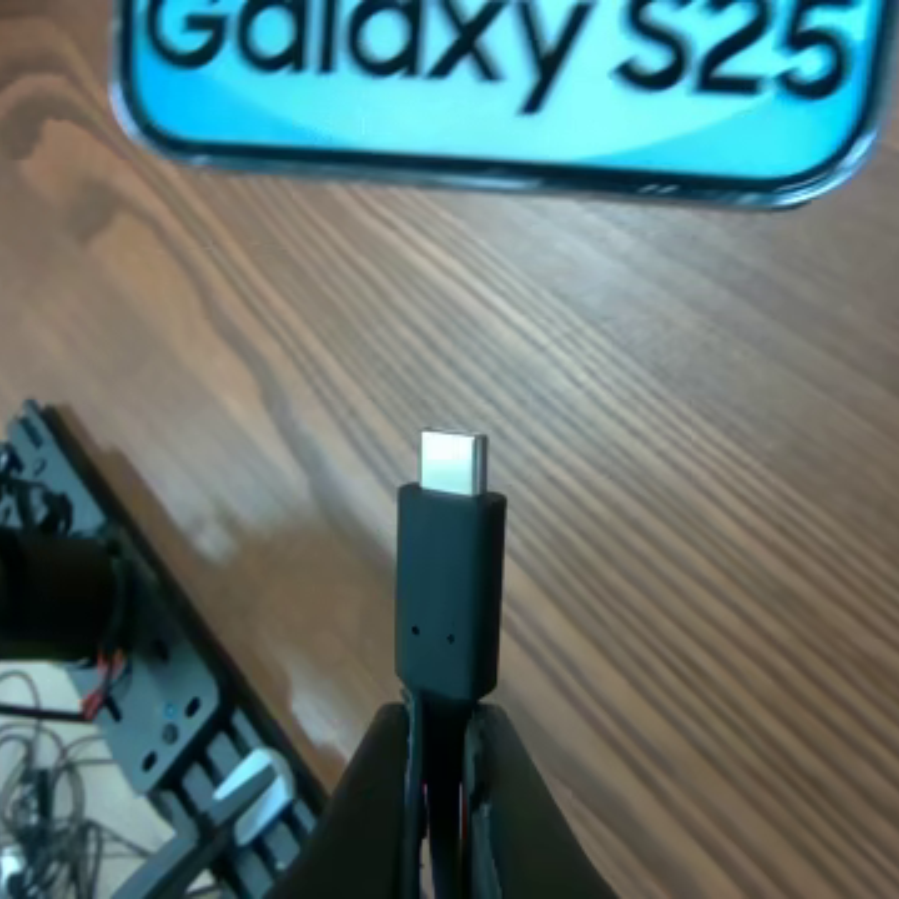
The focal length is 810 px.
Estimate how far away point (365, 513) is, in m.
0.377
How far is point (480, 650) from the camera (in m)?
0.094
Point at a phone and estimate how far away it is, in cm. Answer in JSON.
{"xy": [648, 98], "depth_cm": 6.9}
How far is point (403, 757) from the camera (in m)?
0.077
